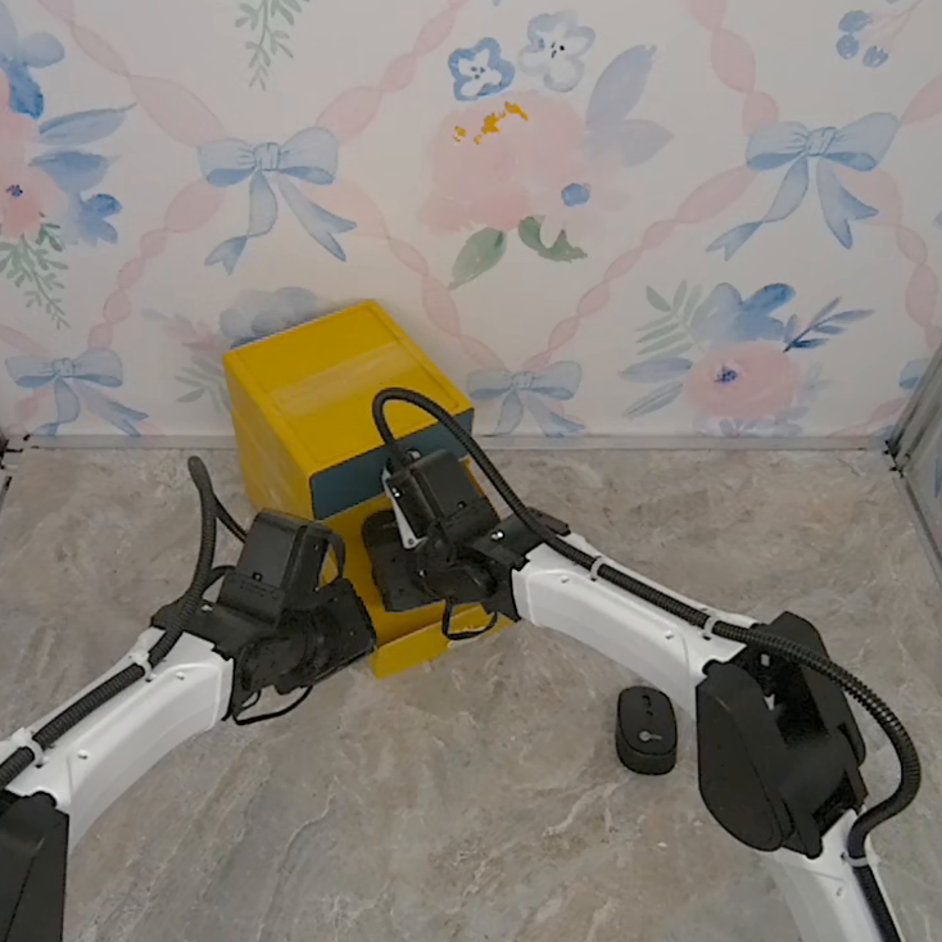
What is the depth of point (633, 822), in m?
0.922
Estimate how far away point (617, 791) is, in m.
0.940
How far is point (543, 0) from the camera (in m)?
0.867
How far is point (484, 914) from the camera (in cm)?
86.6
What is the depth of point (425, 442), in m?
0.940
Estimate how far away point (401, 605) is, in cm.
90.1
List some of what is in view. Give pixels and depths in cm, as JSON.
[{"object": "black computer mouse", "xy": [647, 716], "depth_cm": 96.7}]
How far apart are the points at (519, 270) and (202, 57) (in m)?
0.399
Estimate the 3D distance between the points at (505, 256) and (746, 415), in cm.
40.9
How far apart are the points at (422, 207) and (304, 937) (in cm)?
74.1
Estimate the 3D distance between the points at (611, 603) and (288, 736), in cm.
44.1
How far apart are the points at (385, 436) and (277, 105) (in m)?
0.358
